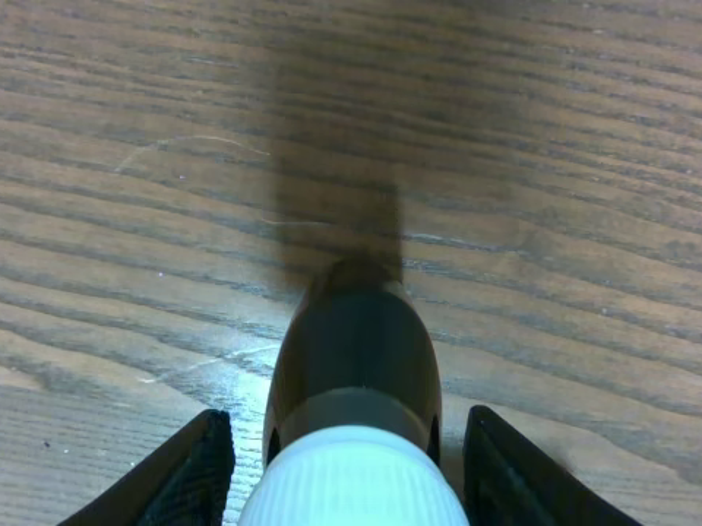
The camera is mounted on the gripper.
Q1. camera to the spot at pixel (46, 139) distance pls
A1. approx. 14.9 cm

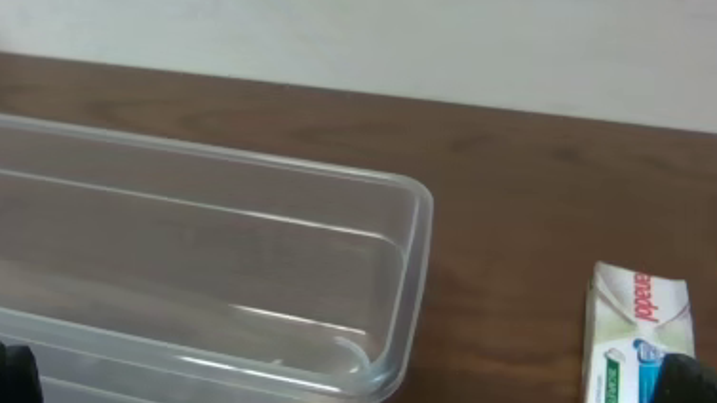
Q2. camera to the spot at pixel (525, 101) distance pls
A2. approx. 60.5 cm

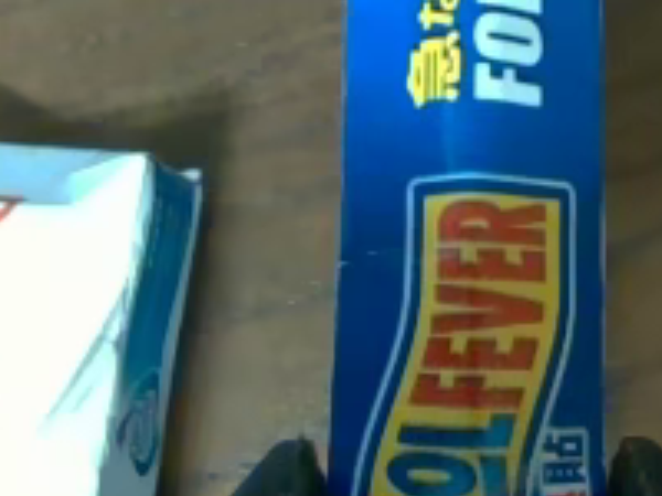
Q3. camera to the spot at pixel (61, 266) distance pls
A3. approx. 17.3 cm

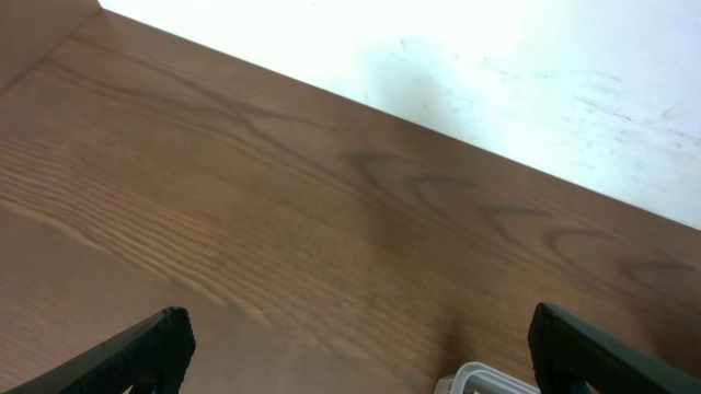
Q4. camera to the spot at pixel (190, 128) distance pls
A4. approx. 52.4 cm

